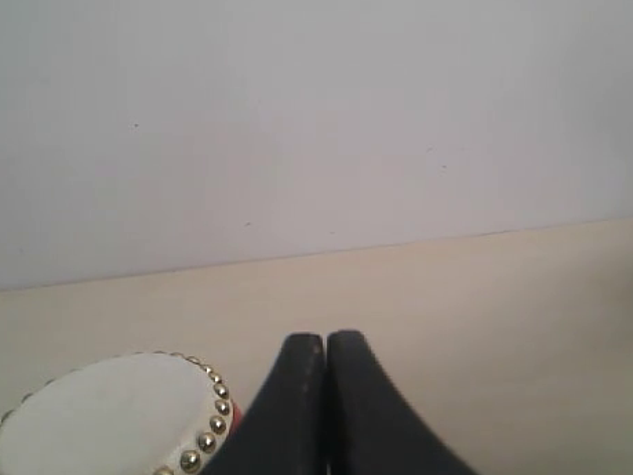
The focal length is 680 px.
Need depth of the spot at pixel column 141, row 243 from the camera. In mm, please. 683 mm
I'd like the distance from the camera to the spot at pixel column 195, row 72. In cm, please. 60.6 cm
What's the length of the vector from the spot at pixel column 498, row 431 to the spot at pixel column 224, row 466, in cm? 39.7 cm
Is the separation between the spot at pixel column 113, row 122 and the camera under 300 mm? No
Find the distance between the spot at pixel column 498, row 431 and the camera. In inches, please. 17.5 in
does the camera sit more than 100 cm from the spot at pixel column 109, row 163 No
